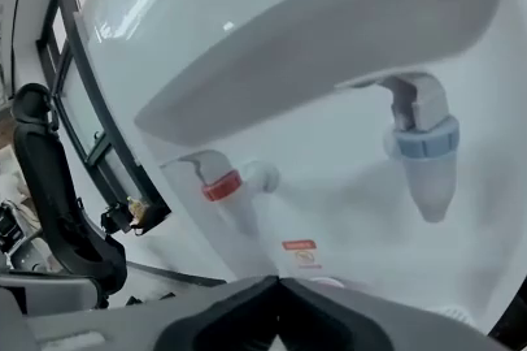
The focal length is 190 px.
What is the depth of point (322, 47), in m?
0.090
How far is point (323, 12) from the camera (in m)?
0.071
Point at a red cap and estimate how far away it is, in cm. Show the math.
Location: (226, 185)
Edges: (206, 196), (240, 177)
Apparent size = √((240 − 206)² + (196 − 177)²) = 39 px
Actual size ≈ 2.3 cm
Depth = focal length × actual size ÷ apparent size = 190 × 2.3 ÷ 39 = 11.2 cm
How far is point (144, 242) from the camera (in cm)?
107.8
